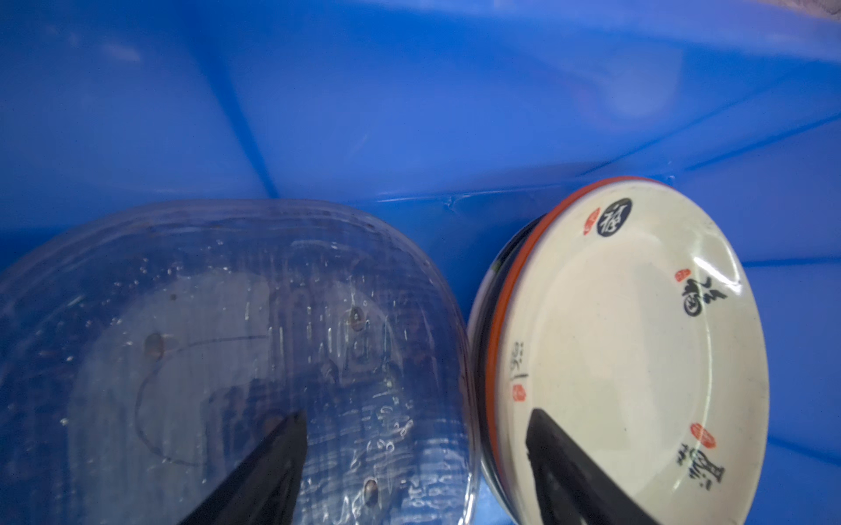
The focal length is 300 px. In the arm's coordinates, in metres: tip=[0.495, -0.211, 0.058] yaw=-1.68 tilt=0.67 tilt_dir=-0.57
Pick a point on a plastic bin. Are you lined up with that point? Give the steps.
Plastic bin: at (439, 113)
Where the gripper would land, going straight down: (404, 408)
Gap right in the image ~ -0.005 m, ignoring height (the point only appears right of the landing spot because of the viewpoint)
Gap up in the image ~ 0.079 m
Image right, in the arm's axes = (cos(yaw), sin(yaw)) = (cos(-1.68), sin(-1.68)) = (-0.109, -0.994)
Image up, in the arm's axes = (-sin(yaw), cos(yaw)) = (0.994, -0.109)
Move = gap right * image right + gap up * image up = -0.005 * (-0.109, -0.994) + 0.079 * (0.994, -0.109) = (0.079, -0.004) m
Goal = tip + move = (0.495, -0.211) + (0.079, -0.004) = (0.574, -0.215) m
Distance to move = sqrt(0.079**2 + (-0.004)**2) = 0.079 m
Lined up (within 0.02 m)? 0.079 >= 0.02, so no
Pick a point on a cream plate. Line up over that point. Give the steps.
Cream plate: at (632, 348)
Where the gripper would land, going straight down: (404, 408)
Gap right in the image ~ 0.110 m
Gap up in the image ~ 0.014 m
Image right, in the arm's axes = (cos(yaw), sin(yaw)) = (cos(-1.68), sin(-1.68)) = (-0.109, -0.994)
Image up, in the arm's axes = (-sin(yaw), cos(yaw)) = (0.994, -0.109)
Move = gap right * image right + gap up * image up = 0.110 * (-0.109, -0.994) + 0.014 * (0.994, -0.109) = (0.002, -0.111) m
Goal = tip + move = (0.495, -0.211) + (0.002, -0.111) = (0.497, -0.322) m
Distance to move = sqrt(0.002**2 + (-0.111)**2) = 0.111 m
Already lined up (within 0.02 m)? 0.111 >= 0.02, so no
